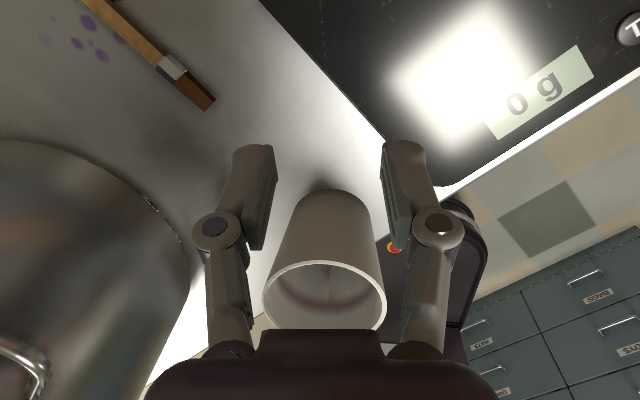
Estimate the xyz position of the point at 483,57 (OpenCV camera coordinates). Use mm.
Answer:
(94, -82, 212)

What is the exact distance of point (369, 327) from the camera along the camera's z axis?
0.245 metres

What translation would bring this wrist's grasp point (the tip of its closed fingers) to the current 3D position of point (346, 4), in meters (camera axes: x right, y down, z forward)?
(0.012, -0.101, 0.082)

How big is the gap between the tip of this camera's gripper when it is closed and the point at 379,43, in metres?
0.128

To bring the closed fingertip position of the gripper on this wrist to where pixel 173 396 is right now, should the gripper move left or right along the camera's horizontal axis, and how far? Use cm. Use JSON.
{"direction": "left", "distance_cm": 2.4}

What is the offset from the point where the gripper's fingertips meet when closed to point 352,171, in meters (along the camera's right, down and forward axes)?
(0.022, -0.015, 0.160)

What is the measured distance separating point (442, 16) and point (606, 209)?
4.717ft

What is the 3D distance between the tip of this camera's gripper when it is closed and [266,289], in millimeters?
130

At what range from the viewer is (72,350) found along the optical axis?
0.683 feet

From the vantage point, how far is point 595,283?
4.183 feet

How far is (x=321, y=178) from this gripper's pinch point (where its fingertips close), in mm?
166

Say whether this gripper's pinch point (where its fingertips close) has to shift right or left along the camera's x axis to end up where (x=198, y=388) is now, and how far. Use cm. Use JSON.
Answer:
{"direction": "left", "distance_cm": 2.1}

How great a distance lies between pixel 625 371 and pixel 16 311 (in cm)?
142.3

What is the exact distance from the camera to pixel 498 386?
4.201ft

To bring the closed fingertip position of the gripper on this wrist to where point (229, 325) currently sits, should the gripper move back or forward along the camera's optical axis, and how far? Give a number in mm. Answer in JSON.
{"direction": "back", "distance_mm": 40}

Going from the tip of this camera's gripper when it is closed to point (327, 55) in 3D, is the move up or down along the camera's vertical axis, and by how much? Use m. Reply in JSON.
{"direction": "up", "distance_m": 0.079}

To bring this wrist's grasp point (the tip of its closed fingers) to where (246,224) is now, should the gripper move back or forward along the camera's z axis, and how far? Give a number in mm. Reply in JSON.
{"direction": "back", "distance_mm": 19}

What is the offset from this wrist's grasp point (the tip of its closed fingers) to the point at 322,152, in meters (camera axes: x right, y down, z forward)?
(-0.001, -0.029, 0.154)

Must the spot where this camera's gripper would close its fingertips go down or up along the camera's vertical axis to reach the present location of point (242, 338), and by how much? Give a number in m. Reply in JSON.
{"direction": "down", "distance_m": 0.037}

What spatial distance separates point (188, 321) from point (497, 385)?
1280 mm
